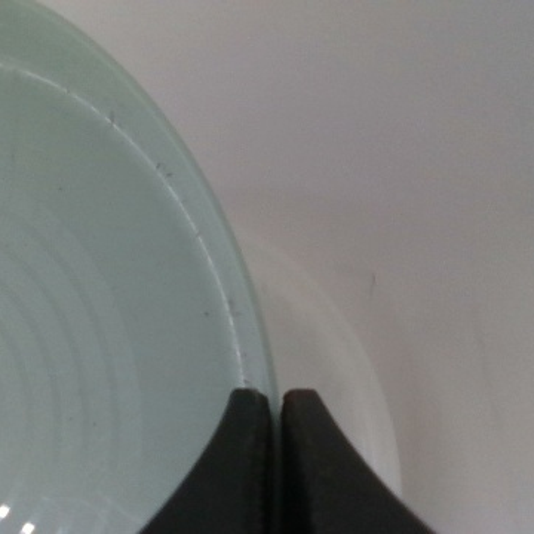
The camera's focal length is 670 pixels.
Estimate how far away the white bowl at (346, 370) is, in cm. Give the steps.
Physical span ≈ 3.1 cm
Edge pixels: (277, 383), (361, 341)
Span in pixels = √((361 - 277)² + (383 - 341)²) = 94 px
Depth = focal length · physical span / span in pixels = 670 · 3.1 / 94 = 22.1 cm
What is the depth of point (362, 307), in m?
0.223
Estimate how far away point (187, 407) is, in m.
0.135
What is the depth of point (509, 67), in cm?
23.0
